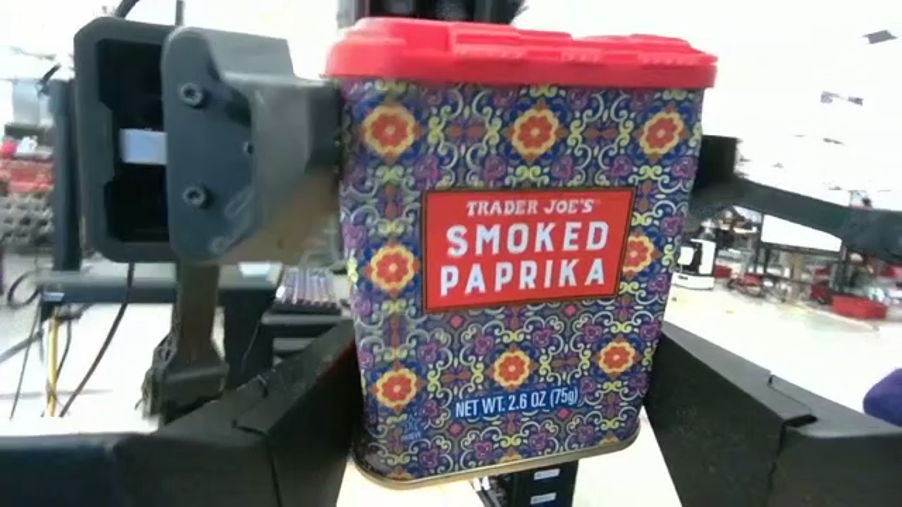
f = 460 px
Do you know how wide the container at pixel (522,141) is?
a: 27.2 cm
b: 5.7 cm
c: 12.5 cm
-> b
